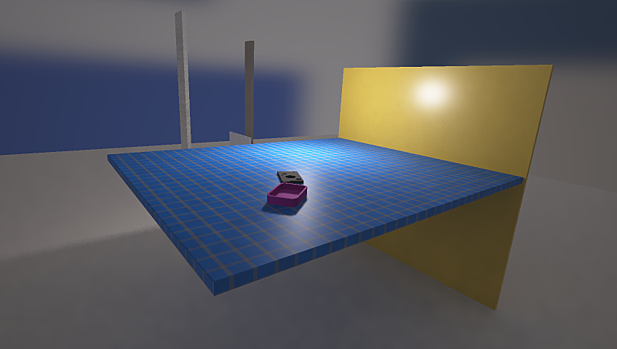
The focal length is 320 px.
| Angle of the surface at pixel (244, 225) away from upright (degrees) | 90 |
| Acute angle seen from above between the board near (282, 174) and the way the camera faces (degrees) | 13 |
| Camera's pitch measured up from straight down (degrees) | 75 |
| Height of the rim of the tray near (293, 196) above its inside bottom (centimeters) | 2.0 |
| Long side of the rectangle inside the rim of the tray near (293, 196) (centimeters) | 13.4 |
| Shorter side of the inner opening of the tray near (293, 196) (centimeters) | 8.3 |
